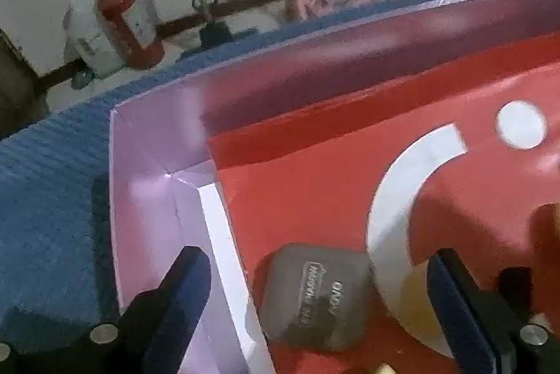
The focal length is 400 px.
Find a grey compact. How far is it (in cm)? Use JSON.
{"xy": [318, 297], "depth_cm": 16.7}
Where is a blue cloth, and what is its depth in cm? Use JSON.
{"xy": [1, 248], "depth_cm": 20.3}
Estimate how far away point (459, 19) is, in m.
0.193
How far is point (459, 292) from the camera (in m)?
0.088
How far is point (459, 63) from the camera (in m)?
0.212
